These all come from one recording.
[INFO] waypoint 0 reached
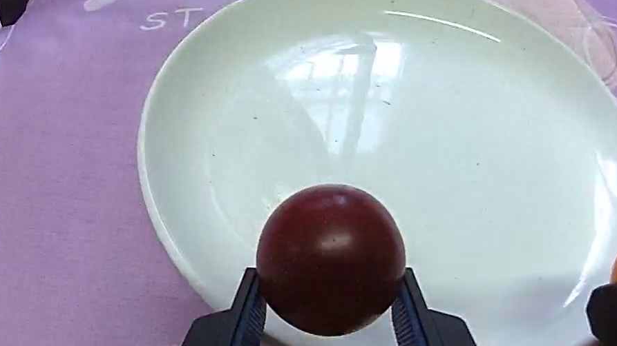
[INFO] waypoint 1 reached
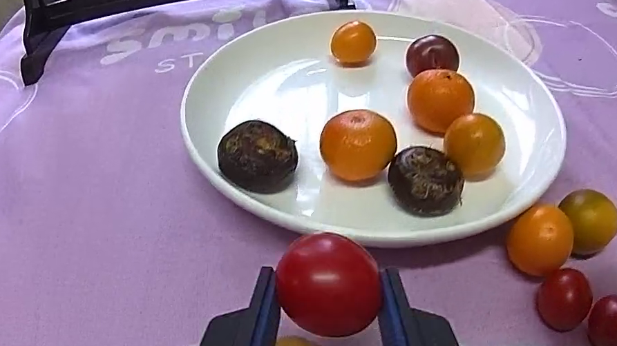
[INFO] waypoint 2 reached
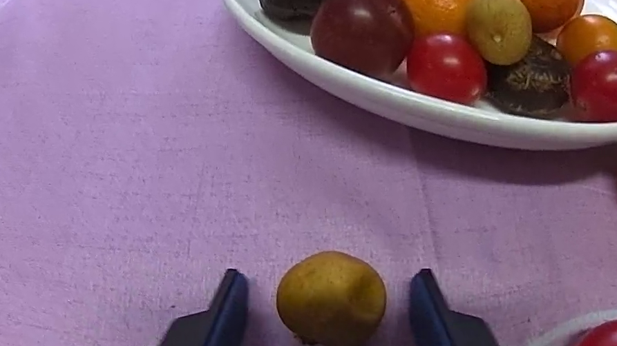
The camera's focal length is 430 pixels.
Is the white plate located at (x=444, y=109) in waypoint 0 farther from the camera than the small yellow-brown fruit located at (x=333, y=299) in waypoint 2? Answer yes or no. yes
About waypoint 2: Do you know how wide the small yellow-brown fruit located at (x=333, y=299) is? 2.9 cm
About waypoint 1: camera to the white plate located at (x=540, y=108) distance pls 27.1 cm
